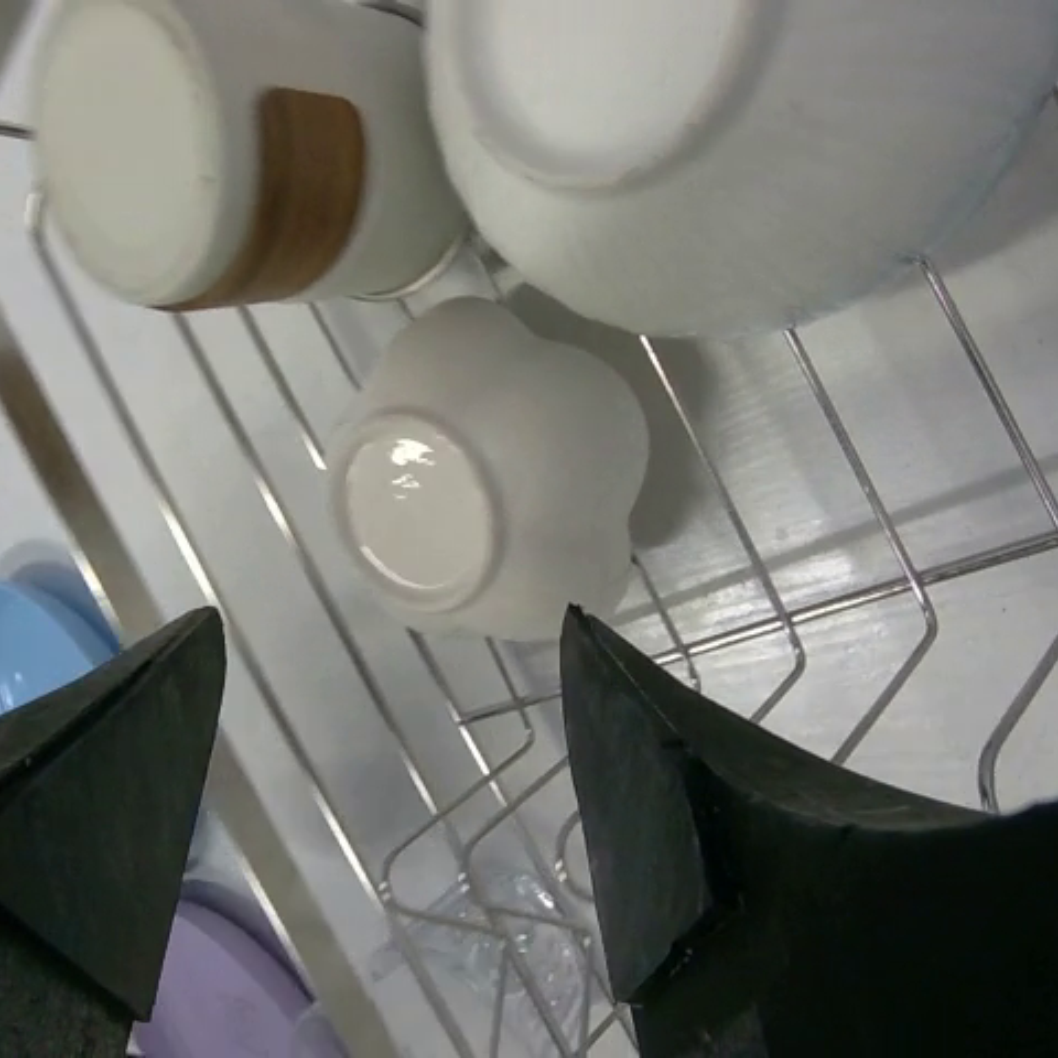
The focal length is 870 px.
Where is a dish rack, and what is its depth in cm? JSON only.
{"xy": [501, 732], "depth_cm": 31.6}
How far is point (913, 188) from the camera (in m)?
0.14
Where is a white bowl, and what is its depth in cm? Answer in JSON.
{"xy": [693, 166], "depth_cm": 14.0}
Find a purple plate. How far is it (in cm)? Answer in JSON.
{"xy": [232, 1001], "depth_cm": 49.9}
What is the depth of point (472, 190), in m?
0.17
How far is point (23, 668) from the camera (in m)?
0.52
